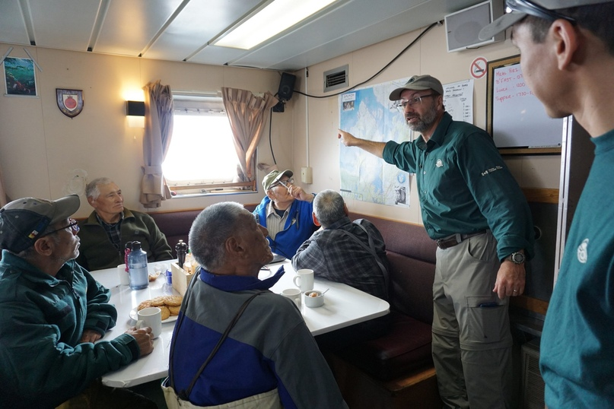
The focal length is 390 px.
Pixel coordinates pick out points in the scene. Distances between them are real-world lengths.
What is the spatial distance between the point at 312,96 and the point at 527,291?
287cm

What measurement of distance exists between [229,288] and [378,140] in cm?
241

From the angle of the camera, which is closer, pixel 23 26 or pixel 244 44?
pixel 23 26

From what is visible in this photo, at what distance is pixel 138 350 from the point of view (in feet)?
4.71

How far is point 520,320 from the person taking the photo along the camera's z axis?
2.21 m

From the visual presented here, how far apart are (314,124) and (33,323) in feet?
11.1

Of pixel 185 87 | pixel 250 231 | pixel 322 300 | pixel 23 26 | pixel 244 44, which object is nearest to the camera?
pixel 250 231

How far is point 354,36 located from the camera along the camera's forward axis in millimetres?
3113

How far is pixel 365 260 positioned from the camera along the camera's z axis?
225cm

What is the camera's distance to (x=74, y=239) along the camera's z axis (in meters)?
1.63

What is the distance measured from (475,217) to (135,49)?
3163mm

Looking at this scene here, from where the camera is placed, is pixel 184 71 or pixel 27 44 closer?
pixel 27 44

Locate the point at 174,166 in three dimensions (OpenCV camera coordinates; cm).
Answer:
(-145, -42, 423)

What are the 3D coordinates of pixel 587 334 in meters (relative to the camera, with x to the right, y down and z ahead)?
(0.48, 0.22, 0.66)

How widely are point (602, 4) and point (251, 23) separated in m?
2.54

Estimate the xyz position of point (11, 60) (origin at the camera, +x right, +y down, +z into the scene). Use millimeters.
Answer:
(-2483, -1213, 3256)

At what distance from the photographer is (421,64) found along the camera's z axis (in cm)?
292

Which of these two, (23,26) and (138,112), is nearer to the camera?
(23,26)

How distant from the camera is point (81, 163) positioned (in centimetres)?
363

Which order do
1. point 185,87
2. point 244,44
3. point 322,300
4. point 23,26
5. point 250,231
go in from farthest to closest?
point 185,87, point 244,44, point 23,26, point 322,300, point 250,231

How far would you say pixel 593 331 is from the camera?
25.7 inches

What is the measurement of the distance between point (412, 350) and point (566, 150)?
1303 mm

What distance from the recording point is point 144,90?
3.80 meters
